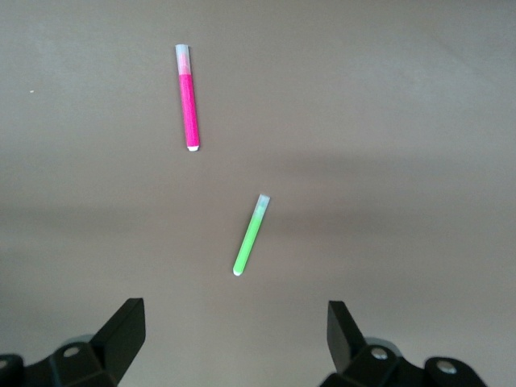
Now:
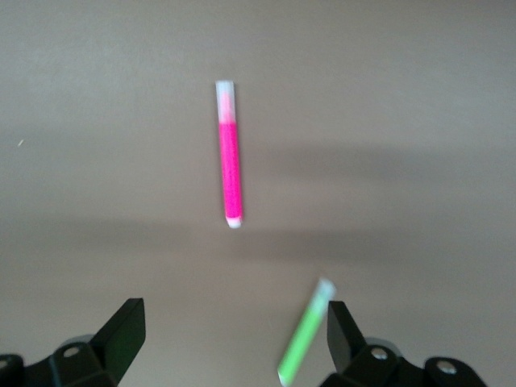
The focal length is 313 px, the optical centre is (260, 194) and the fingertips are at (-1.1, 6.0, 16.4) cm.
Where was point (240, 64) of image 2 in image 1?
[193, 33]
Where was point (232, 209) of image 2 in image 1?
[191, 139]
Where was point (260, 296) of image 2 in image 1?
[217, 207]
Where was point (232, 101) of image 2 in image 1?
[188, 60]
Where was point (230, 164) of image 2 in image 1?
[188, 105]
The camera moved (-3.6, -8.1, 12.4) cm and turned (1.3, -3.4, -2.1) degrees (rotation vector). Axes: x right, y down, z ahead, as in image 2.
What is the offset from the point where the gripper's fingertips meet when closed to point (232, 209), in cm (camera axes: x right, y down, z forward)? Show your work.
Same point in image 1: (191, 139)
Lens distortion: small
Without the rotation = (191, 139) rotated by (-1.3, 3.4, 2.1) degrees = (212, 145)
Disparity in y = 145 - 209 = -64 px
Pixels from centre = 145 - 194 = -49 px
Depth = (focal length * move down - pixels from centre * move ahead) / disparity = (313 * (-8.1) - (-49) * 12.4) / (-64) = (-2535.3 - (-607.6)) / (-64) = -1927.7 / (-64) = 30.1 cm
Right of the camera = (x - centre x) * depth / focal length = (232 - 260) * 30.1 / 313 = -2.7 cm
Down from the camera = (y - centre y) * depth / focal length = (209 - 194) * 30.1 / 313 = 1.4 cm
Offset = (right, down, depth) - fingertips = (-2.7, 1.4, 30.1) - (-1.1, 6.0, 16.4) = (-1.6, -4.6, 13.7) cm
Is that point where the fingertips would close? no
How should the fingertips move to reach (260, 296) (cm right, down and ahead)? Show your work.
Same point in image 1: (217, 207)
Lens distortion: small
Without the rotation = (217, 207) rotated by (-1.3, 3.4, 2.1) degrees = (235, 213)
Disparity in y = 213 - 296 = -83 px
Pixels from centre = 213 - 194 = 19 px
Depth = (focal length * move down - pixels from centre * move ahead) / disparity = (313 * (-8.1) - 19 * 12.4) / (-83) = (-2535.3 - 235.6) / (-83) = -2770.9 / (-83) = 33.4 cm
Right of the camera = (x - centre x) * depth / focal length = (260 - 260) * 33.4 / 313 = 0.0 cm
Down from the camera = (y - centre y) * depth / focal length = (296 - 194) * 33.4 / 313 = 10.9 cm
Offset = (right, down, depth) - fingertips = (0.0, 10.9, 33.4) - (-1.1, 6.0, 16.4) = (1.1, 4.9, 17.0) cm
Is that point where the fingertips would close? no
